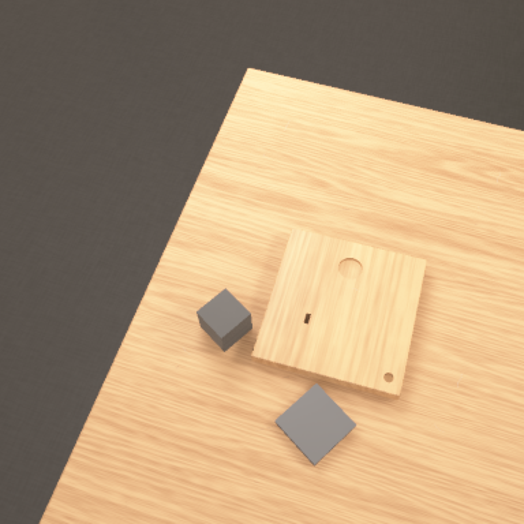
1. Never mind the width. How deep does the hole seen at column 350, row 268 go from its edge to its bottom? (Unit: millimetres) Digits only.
4
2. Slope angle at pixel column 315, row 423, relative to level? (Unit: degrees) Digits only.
0
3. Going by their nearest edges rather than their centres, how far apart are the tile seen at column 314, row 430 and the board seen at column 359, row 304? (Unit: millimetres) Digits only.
6
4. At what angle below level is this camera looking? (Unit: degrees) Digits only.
62
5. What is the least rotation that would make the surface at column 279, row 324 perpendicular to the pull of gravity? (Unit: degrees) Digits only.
0
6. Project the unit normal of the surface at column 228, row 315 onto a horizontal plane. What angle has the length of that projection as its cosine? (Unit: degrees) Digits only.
90
